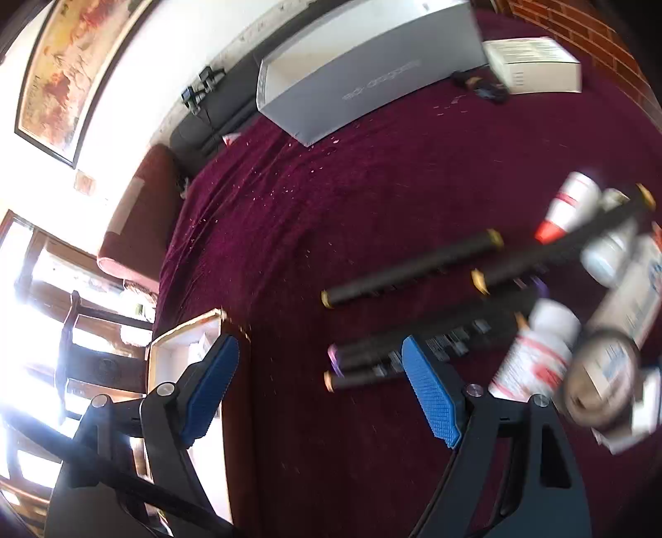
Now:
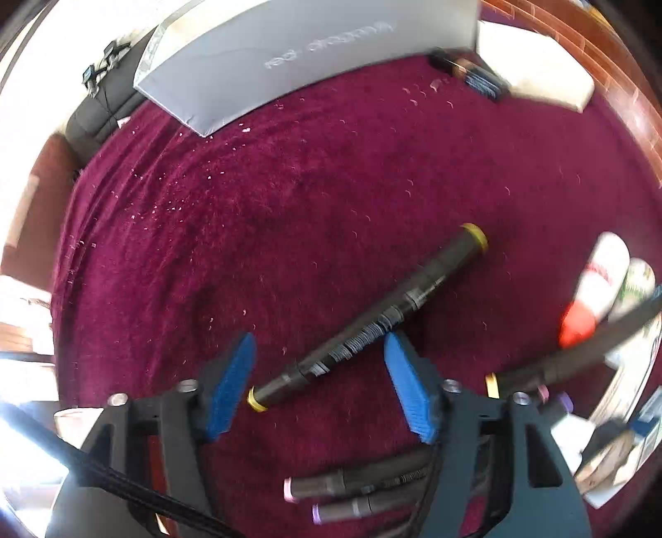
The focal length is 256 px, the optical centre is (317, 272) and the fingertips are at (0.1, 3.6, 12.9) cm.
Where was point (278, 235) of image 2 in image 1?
[354, 200]
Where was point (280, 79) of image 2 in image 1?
[355, 107]
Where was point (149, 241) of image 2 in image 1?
[267, 212]
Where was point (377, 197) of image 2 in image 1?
[414, 175]
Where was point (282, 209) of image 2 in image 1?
[357, 186]
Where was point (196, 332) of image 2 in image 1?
[296, 261]
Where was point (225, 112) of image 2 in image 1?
[321, 130]
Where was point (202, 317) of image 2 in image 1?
[302, 251]
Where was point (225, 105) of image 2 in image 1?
[321, 125]
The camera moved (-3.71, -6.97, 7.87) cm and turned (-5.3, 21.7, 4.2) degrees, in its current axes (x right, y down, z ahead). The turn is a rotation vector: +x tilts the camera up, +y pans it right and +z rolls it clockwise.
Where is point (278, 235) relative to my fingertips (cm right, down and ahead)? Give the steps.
In image 1: (354, 200)
Lens distortion: small
Corrected for the turn = (354, 200) rotated by (5.3, -21.7, -4.2) degrees = (249, 173)
Shift in y = 173 - 235 = -62 px
Pixels from centre = 173 - 272 = -99 px
Depth = (focal length * move down - pixels from centre * move ahead) / shift = (256 * (-6.97) - (-99) * 7.87) / (-62) = (-1784.32 - (-779.13)) / (-62) = -1005.19 / (-62) = 16.2 cm
Right of the camera = (x - centre x) * depth / focal length = (278 - 317) * 16.2 / 256 = -2.5 cm
Down from the camera = (y - centre y) * depth / focal length = (235 - 272) * 16.2 / 256 = -2.3 cm
Offset = (right, down, depth) - fingertips = (-2.5, -2.3, 16.2) - (0.1, 3.6, 12.9) = (-2.6, -5.9, 3.3) cm
Would closing now pinch that exact spot? no
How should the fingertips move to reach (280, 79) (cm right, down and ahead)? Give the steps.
In image 1: (355, 107)
Lens distortion: too large to triangulate
Depth ~ 16.2 cm
Right of the camera ~ -3.0 cm
Down from the camera ~ -15.6 cm
Offset = (right, down, depth) - fingertips = (-3.0, -15.6, 16.2) - (0.1, 3.6, 12.9) = (-3.1, -19.2, 3.3) cm
Would closing now pinch that exact spot? no
